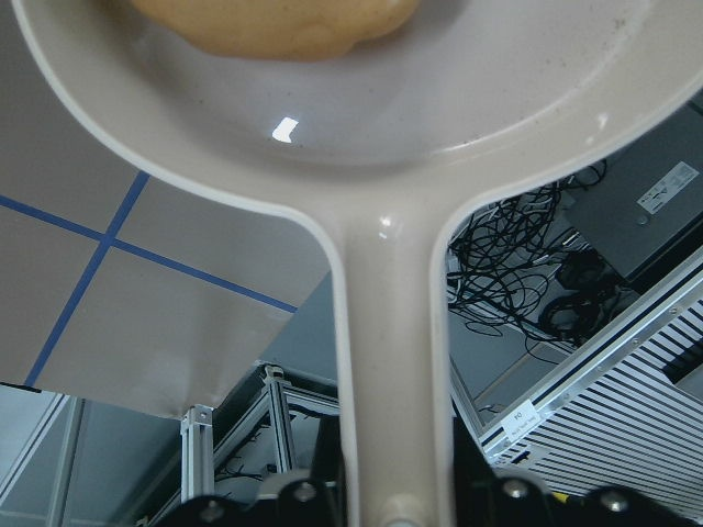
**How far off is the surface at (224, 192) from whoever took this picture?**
About 138 mm

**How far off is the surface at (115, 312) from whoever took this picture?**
About 553 mm

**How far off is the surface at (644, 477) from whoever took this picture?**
About 1175 mm

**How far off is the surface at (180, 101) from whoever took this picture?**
About 171 mm

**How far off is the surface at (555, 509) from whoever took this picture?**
About 109 mm

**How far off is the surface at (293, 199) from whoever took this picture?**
About 149 mm

